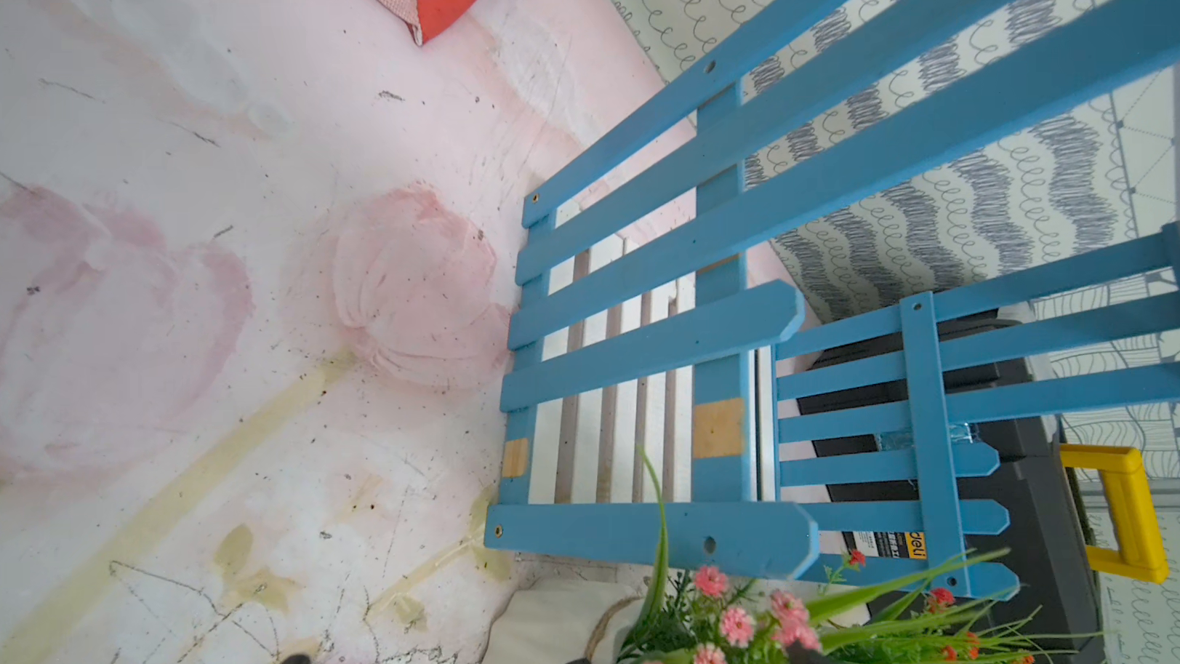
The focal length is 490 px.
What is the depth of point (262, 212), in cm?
21.9
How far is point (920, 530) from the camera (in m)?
0.353
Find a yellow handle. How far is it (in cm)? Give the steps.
Position in the image: (1131, 566)
Opposite edges: (1098, 446), (1132, 577)
Size in the image = √((1132 − 1098)² + (577 − 446)²) = 135 px
True size ≈ 12.6 cm
Depth = focal length × true size ÷ size in the image = 490 × 12.6 ÷ 135 = 45.7 cm
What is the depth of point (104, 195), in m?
0.185
